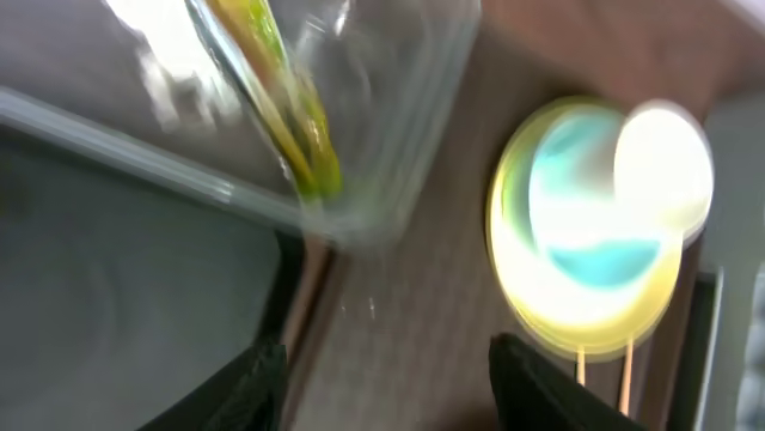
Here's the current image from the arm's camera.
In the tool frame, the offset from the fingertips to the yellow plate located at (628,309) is 19.9 centimeters right, 13.4 centimeters down and 17.9 centimeters forward.
